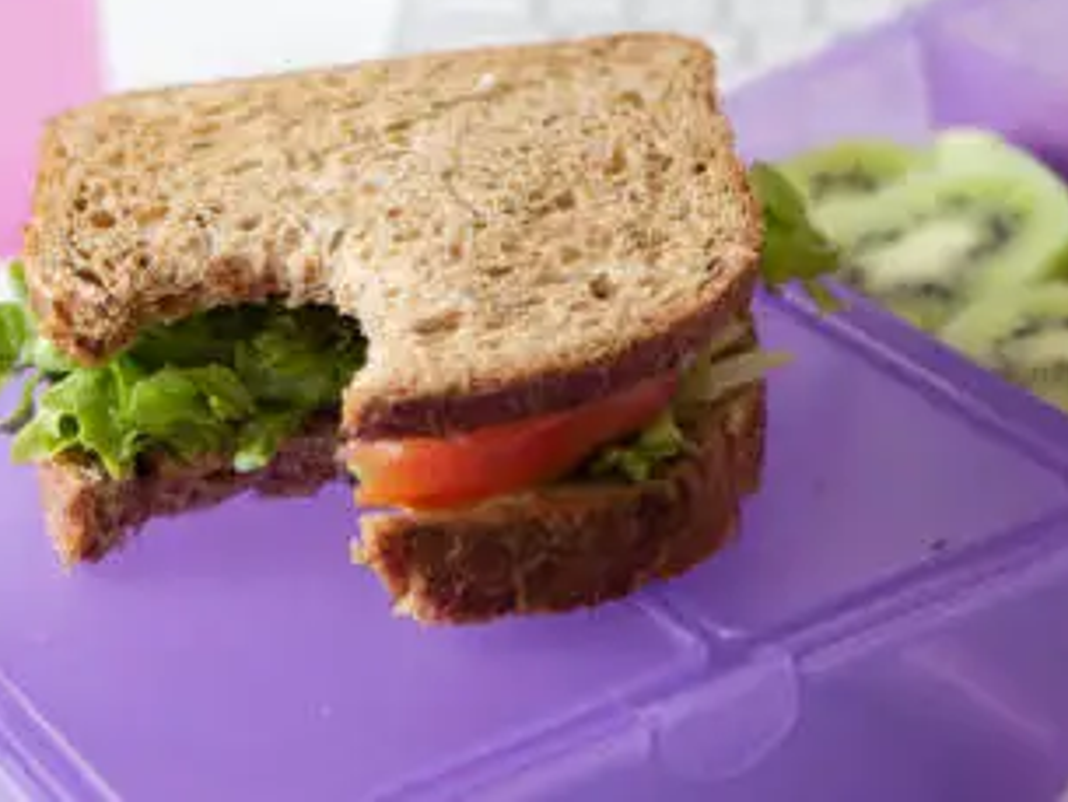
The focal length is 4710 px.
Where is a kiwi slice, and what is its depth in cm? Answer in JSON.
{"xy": [968, 232], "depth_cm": 82.4}
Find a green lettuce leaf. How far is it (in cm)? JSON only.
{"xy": [148, 379], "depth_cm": 73.1}
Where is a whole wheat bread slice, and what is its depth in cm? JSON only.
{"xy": [418, 218], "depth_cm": 75.6}
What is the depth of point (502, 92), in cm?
81.1
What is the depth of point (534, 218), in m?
0.76
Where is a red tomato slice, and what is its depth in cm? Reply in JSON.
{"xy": [502, 453], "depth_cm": 70.3}
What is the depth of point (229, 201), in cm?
76.0
